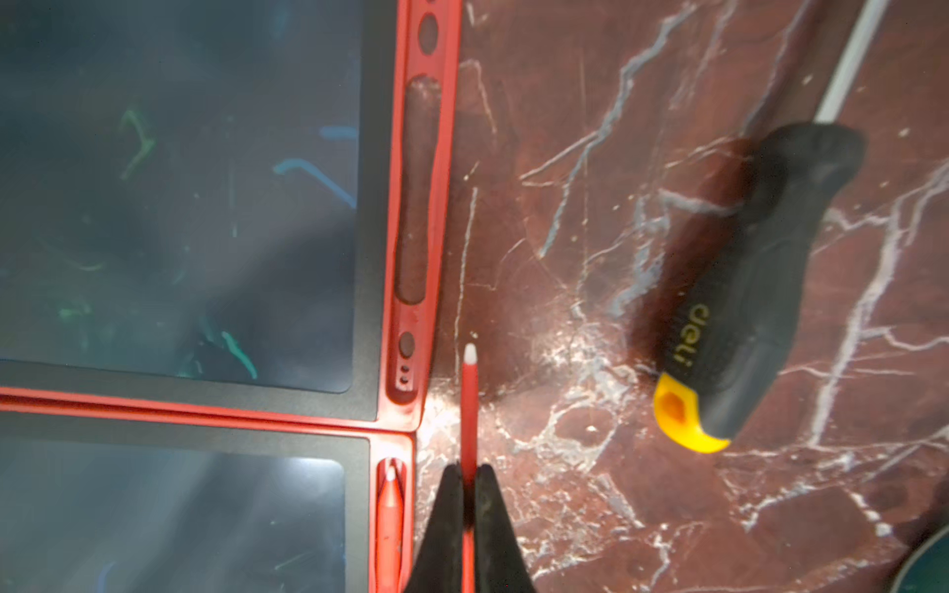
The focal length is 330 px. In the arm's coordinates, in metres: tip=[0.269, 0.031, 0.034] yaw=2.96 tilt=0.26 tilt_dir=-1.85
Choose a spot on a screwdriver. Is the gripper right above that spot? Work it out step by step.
Screwdriver: pixel (729, 340)
Spot straight below the gripper: (468, 481)
Offset right in the picture ≈ 0.069 m
Offset up in the picture ≈ 0.040 m
Picture right, in the arm's axes = (cos(yaw), sin(yaw)) = (cos(2.96), sin(2.96)) = (-0.984, 0.181)
Picture up, in the arm's axes = (-sin(yaw), cos(yaw)) = (-0.181, -0.984)
Move = offset right · picture right + offset up · picture up = 0.069 · (-0.984, 0.181) + 0.040 · (-0.181, -0.984) = (-0.075, -0.027) m
Goal = tip + move = (0.269, 0.031) + (-0.075, -0.027) = (0.194, 0.004) m
Distance to move = √((-0.075)² + (-0.027)²) = 0.080 m
Lined up (within 0.02 m)? 0.080 ≥ 0.02, so no
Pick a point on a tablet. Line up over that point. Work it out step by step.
Tablet: pixel (199, 126)
Spot straight below the gripper: (468, 481)
Offset right in the picture ≈ -0.074 m
Offset up in the picture ≈ 0.091 m
Picture right, in the arm's axes = (cos(yaw), sin(yaw)) = (cos(2.96), sin(2.96)) = (-0.984, 0.181)
Picture up, in the arm's axes = (-sin(yaw), cos(yaw)) = (-0.181, -0.984)
Move = offset right · picture right + offset up · picture up = -0.074 · (-0.984, 0.181) + 0.091 · (-0.181, -0.984) = (0.056, -0.103) m
Goal = tip + move = (0.269, 0.031) + (0.056, -0.103) = (0.325, -0.072) m
Distance to move = √(0.056² + (-0.103)²) = 0.117 m
Lined up to begin with (within 0.02 m)? 0.117 ≥ 0.02, so no
